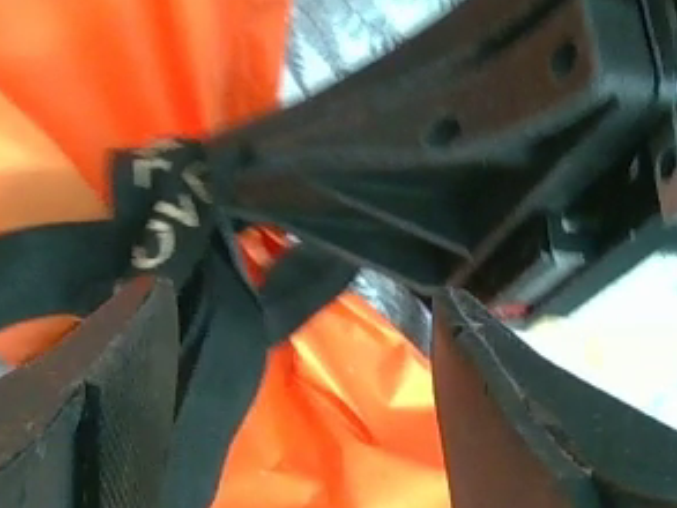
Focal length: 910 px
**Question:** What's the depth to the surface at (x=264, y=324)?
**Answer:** The surface at (x=264, y=324) sits about 22.5 centimetres away.

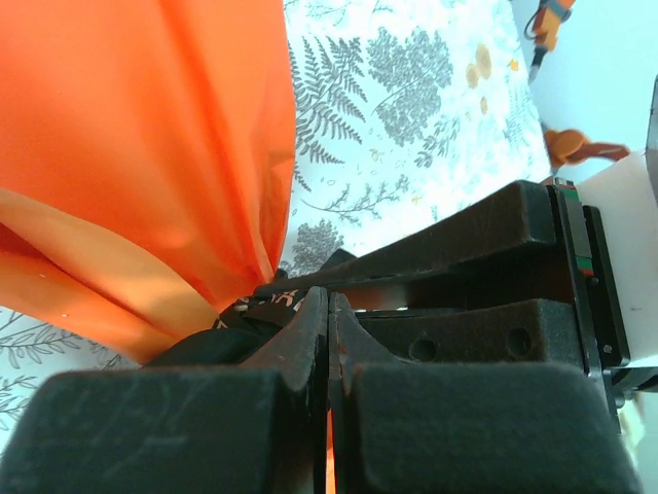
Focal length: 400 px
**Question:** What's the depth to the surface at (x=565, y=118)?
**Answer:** The surface at (x=565, y=118) sits about 63.7 centimetres away.

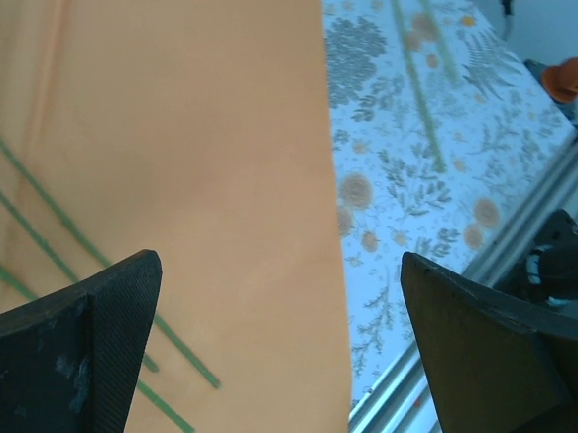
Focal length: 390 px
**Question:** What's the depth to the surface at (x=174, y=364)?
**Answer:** The surface at (x=174, y=364) sits about 31.1 centimetres away.

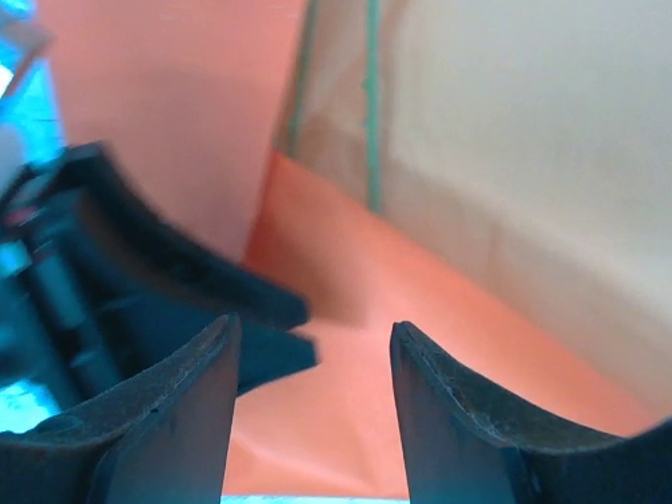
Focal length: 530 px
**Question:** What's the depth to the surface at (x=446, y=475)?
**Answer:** The surface at (x=446, y=475) sits about 8.3 centimetres away.

